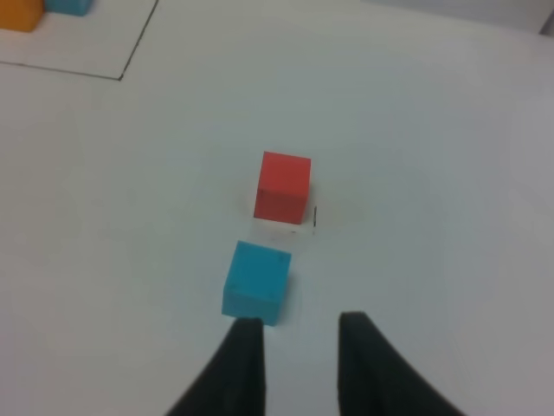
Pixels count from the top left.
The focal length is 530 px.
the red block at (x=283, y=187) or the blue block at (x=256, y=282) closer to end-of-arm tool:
blue block
